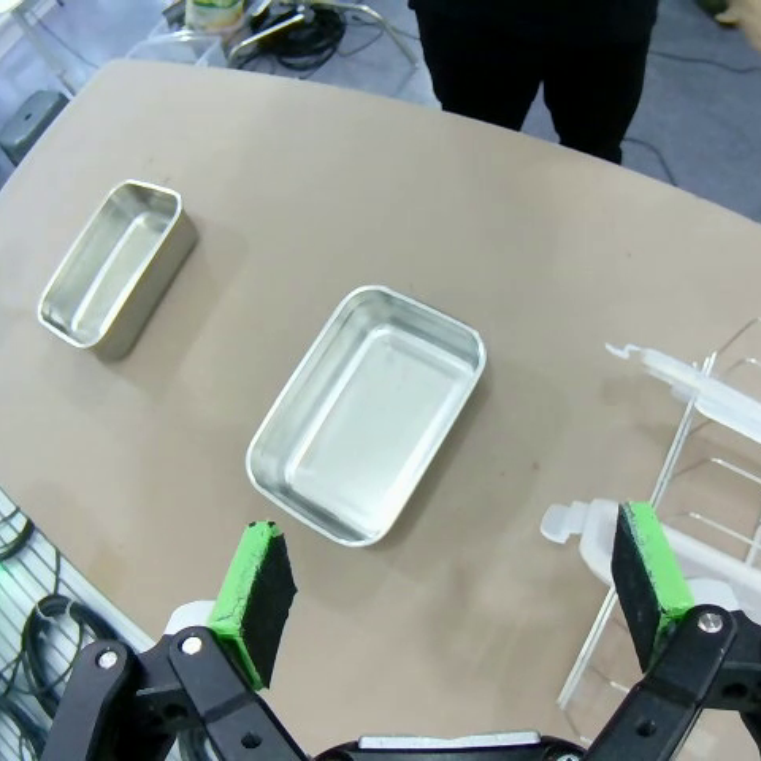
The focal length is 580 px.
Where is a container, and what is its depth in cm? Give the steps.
Position in the image: (340, 452)
Edge pixels: (300, 519), (427, 307)
Span in the image = sqrt((427 - 300)**2 + (519 - 307)**2) = 247 px
Actual span ~ 19.6 cm
Distance from the camera = focal length * actual span / span in the image = 580 * 19.6 / 247 = 46.0 cm
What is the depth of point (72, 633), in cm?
58.4
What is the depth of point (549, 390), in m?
0.46
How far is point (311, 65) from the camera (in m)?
1.83
